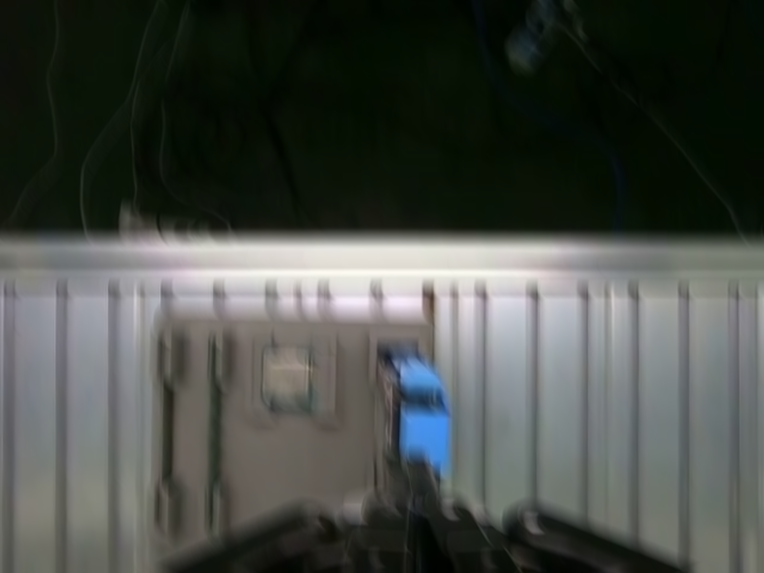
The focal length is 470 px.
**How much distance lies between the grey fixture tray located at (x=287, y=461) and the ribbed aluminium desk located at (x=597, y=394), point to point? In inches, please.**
9.5 inches

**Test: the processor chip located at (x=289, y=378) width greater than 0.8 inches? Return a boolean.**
true

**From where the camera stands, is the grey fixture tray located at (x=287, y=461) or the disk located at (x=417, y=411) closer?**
the disk

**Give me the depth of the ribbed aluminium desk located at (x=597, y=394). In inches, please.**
14.3 inches

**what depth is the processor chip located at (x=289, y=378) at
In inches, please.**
13.3 inches

